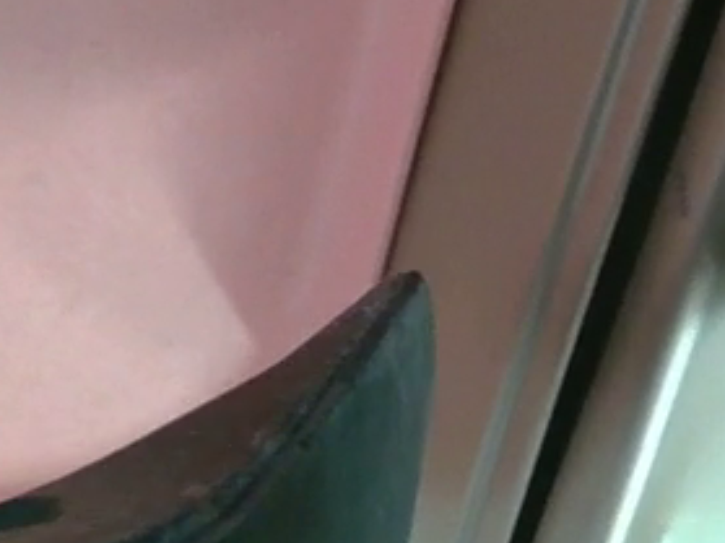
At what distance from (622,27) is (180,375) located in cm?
9.6

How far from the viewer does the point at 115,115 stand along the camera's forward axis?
0.554ft

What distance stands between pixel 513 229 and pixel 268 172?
0.041 metres

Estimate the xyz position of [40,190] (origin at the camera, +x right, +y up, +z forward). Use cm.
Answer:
(-4.3, 1.2, 17.1)

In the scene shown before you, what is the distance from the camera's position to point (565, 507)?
16.6 centimetres

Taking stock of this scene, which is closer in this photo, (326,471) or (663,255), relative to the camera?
(326,471)

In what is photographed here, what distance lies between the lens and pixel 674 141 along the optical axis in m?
0.143

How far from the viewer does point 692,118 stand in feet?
0.461

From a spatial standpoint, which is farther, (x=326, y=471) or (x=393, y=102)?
(x=393, y=102)

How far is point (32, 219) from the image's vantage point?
0.173 m

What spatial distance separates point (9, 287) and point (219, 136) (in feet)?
0.118

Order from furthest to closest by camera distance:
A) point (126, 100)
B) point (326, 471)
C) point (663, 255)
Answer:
point (126, 100)
point (663, 255)
point (326, 471)

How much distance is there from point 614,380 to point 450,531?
0.133ft

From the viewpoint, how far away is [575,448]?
0.535ft

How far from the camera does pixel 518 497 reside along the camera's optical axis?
169 millimetres

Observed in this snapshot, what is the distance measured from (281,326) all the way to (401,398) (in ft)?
0.258

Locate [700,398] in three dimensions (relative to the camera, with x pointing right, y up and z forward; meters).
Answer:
(0.047, -0.018, 0.154)

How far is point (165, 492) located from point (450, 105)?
0.109m

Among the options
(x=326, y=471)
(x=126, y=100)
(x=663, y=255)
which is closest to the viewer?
(x=326, y=471)

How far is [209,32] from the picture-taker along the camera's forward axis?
6.60 inches

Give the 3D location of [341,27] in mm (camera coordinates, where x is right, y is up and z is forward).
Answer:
(-3, 38, 175)

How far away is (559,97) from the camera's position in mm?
156

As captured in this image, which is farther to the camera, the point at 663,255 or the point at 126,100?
the point at 126,100
